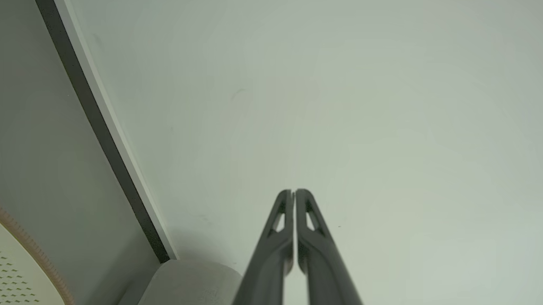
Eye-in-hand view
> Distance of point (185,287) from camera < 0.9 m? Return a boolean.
True
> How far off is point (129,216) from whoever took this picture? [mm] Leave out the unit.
765
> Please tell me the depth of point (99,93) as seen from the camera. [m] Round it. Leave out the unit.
0.63
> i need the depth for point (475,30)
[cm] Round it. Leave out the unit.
48
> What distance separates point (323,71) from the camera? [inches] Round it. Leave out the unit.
22
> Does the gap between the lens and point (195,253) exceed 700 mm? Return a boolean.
True
